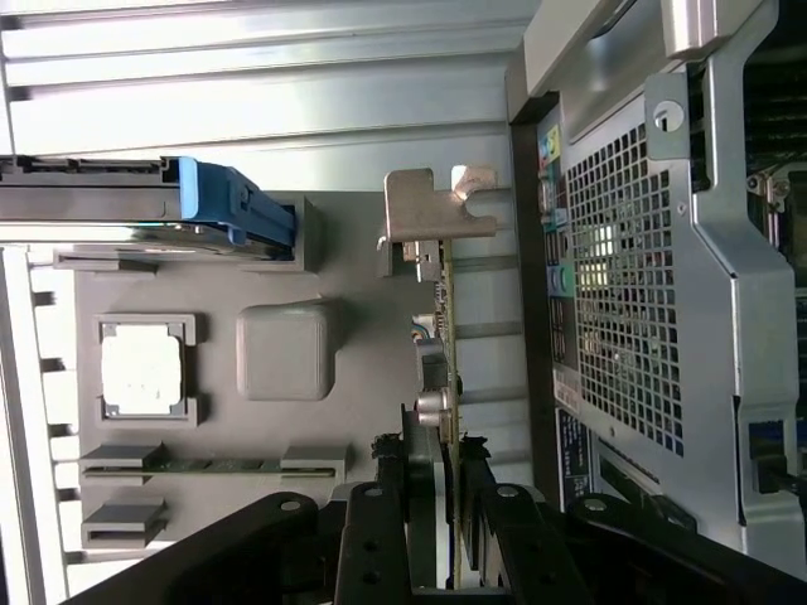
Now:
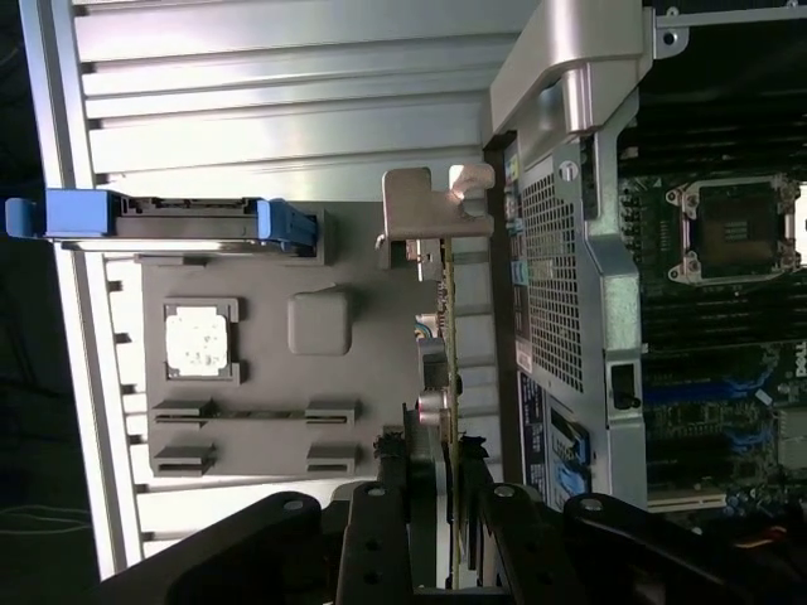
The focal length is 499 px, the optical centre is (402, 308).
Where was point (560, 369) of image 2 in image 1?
[634, 416]
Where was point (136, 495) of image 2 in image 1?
[67, 567]
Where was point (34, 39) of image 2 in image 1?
out of view
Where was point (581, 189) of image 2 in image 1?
[689, 145]
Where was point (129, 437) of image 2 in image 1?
[58, 492]
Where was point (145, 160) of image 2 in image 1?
[82, 140]
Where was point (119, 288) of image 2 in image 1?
[48, 301]
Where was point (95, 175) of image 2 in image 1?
hidden
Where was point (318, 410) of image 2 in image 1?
[297, 460]
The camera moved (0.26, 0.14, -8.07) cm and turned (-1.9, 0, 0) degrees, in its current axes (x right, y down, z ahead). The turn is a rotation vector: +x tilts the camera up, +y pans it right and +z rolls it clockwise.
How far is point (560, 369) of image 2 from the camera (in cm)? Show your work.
In image 1: (634, 416)
Lens distortion: small
Corrected for the turn = (634, 416) rotated by (1.9, 0, 0) degrees = (632, 399)
Parallax in x = 632 - 560 = 72 px
Pixels from centre = 632 - 402 = 230 px
Depth = (focal length × move right - pixels from centre × move ahead) / parallax = (499 × 0.26 - 230 × (-8.07)) / 72 = (129.74 - (-1856.1)) / 72 = 1985.84 / 72 = 27.6 cm
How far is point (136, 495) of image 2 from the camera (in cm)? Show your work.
In image 1: (67, 567)
Lens distortion: small
Corrected for the turn = (67, 567) rotated by (1.9, 0, 0) degrees = (72, 546)
Parallax in x = 72 - 136 = -64 px
Pixels from centre = 72 - 402 = -330 px
Depth = (focal length × move right - pixels from centre × move ahead) / parallax = (499 × 0.26 - (-330) × (-8.07)) / (-64) = (129.74 - 2663.1) / (-64) = -2533.36 / (-64) = 39.6 cm
